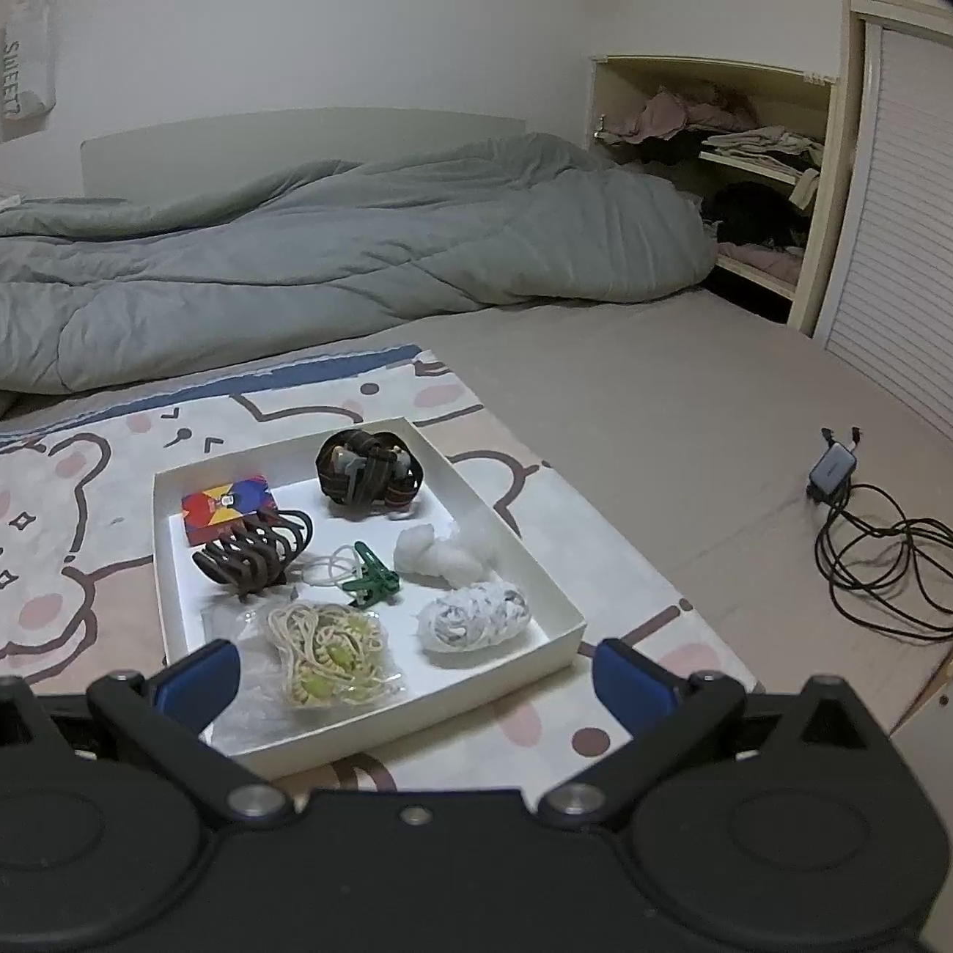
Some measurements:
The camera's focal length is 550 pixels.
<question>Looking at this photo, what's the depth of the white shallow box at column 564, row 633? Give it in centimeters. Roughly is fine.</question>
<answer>35 cm</answer>
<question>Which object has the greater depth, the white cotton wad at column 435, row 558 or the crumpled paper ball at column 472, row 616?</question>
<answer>The white cotton wad</answer>
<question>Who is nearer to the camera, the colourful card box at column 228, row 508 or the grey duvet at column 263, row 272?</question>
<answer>The colourful card box</answer>
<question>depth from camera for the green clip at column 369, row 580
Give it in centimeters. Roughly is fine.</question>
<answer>43 cm</answer>
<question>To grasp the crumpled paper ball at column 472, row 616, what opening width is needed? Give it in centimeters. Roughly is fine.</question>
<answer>5 cm</answer>
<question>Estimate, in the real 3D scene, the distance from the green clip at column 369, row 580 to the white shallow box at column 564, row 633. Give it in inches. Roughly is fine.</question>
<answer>6 in</answer>
